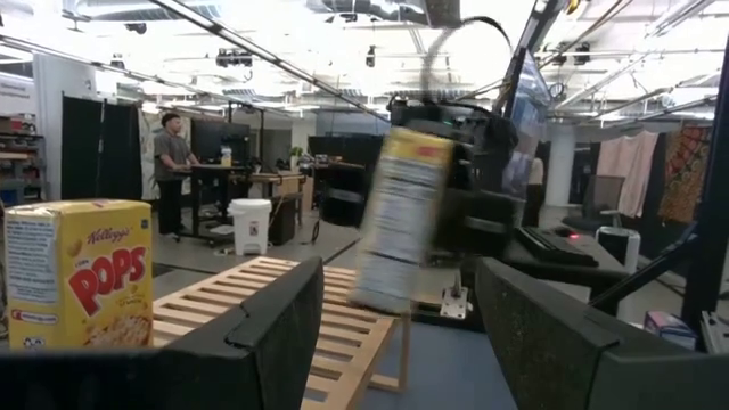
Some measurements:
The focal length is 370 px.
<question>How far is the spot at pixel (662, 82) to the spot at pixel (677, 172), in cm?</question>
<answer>Around 136.4 cm.</answer>
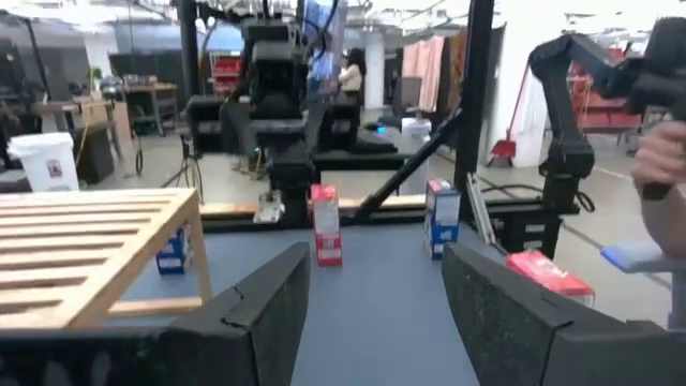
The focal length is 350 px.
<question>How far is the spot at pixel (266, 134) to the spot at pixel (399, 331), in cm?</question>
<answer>Around 28.8 cm.</answer>
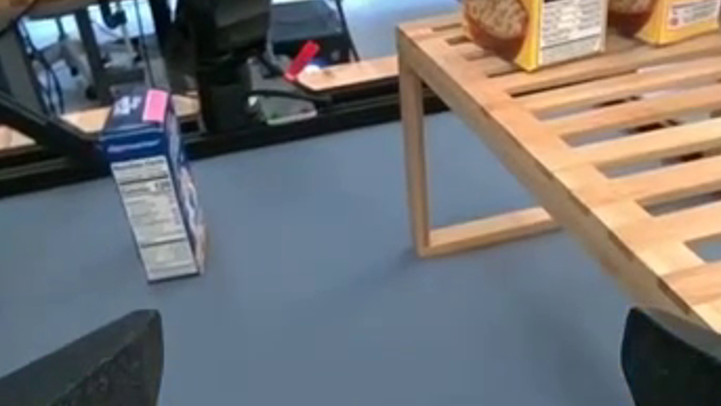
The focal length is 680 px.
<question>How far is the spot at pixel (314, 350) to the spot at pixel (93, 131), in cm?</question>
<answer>Around 42.5 cm.</answer>
